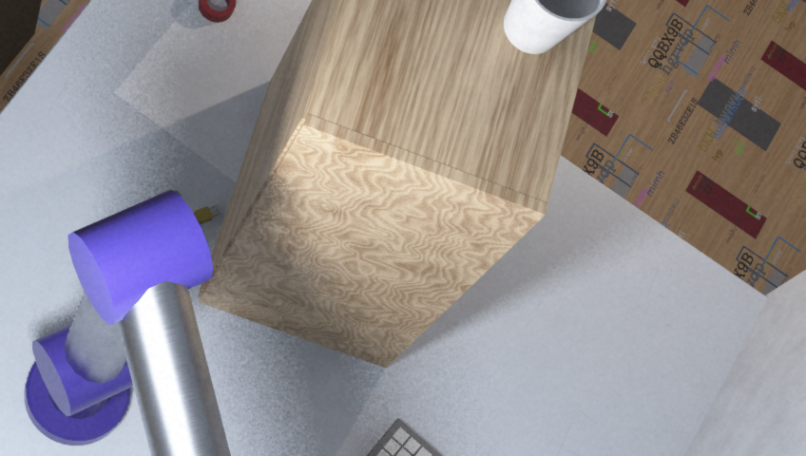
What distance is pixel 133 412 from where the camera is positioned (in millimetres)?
2271

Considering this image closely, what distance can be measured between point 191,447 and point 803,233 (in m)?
2.013

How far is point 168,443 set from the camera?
170.5cm

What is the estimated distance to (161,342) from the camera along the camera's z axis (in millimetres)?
1706

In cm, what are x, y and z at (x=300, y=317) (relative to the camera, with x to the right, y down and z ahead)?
(-12.8, 11.3, 229.2)

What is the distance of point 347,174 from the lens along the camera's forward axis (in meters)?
1.865

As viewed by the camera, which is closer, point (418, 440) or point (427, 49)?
point (427, 49)

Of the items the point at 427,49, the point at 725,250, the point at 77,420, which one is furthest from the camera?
the point at 725,250

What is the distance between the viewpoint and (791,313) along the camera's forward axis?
7.919ft

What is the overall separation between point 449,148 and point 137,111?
2.316 feet

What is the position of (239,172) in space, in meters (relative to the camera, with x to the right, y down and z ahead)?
(-0.214, -0.073, 2.397)

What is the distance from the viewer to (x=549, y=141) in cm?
185.7

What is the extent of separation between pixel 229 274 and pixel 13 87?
1060mm

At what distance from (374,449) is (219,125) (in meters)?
0.478

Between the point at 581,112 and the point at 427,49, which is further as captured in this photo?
the point at 581,112

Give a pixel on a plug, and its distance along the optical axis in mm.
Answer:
(206, 214), 2368 mm

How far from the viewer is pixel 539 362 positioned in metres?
2.443

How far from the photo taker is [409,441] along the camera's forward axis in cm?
233.9
